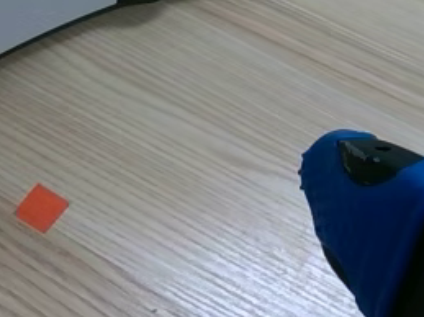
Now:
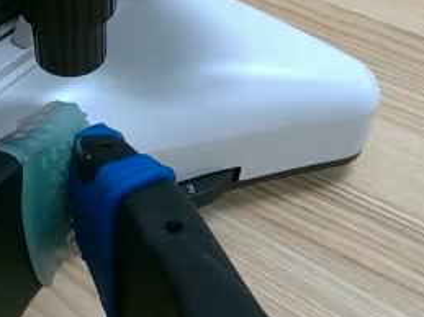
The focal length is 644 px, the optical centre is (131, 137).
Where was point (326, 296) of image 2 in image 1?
[241, 57]
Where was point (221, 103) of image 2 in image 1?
out of view
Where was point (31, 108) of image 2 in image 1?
out of view
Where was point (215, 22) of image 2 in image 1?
out of view
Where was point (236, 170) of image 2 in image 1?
out of view
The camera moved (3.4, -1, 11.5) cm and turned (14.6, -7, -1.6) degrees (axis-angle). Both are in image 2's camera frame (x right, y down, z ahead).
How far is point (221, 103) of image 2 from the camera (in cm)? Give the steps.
Same point in image 1: out of view, so can't triangulate
Depth: about 23.9 cm
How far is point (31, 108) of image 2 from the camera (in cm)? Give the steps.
Same point in image 1: out of view, so can't triangulate
Depth: about 21.4 cm
